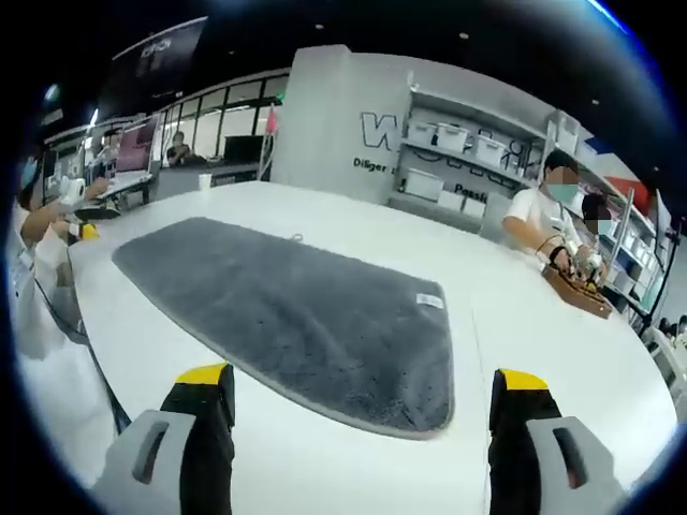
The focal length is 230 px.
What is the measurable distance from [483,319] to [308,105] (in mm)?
3090

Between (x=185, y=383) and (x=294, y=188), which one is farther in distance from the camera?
(x=294, y=188)

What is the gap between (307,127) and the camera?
250.1 cm

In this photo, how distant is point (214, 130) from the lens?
134.71 inches

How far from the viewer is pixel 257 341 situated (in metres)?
0.240

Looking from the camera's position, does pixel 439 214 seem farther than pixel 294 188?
Yes

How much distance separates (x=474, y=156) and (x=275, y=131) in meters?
2.413

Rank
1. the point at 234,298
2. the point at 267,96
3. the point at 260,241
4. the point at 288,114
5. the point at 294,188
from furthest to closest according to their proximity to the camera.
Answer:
the point at 267,96, the point at 288,114, the point at 294,188, the point at 260,241, the point at 234,298

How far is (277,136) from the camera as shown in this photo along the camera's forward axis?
8.407 ft

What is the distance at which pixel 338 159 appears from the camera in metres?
2.679

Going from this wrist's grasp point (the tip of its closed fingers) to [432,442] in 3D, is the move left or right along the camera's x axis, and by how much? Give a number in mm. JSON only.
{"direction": "right", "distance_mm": 63}

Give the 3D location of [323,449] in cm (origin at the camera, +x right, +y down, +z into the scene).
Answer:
(-2.8, 15.8, 15.0)

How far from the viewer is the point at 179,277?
30.1 centimetres

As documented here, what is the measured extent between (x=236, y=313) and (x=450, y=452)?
0.997ft

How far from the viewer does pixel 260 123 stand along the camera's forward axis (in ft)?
10.475

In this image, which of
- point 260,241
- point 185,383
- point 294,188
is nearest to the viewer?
point 185,383

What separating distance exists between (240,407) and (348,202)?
102.0 cm

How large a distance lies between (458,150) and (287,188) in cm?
158.5

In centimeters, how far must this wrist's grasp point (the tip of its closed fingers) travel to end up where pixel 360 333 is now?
16.5

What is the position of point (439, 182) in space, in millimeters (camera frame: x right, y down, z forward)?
(868, -884, 2140)

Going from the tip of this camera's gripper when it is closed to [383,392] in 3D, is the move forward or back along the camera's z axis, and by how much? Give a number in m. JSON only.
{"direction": "forward", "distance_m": 0.084}

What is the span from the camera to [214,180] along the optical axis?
216.4 centimetres

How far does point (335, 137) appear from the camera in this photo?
8.374 feet

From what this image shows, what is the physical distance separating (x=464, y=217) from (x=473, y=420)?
225.2cm

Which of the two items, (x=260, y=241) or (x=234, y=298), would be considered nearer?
(x=234, y=298)

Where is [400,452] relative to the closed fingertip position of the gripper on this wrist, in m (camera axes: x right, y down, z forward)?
(0.030, 0.115, 0.028)

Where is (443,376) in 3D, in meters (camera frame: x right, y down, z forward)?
(0.107, 0.132, 0.240)
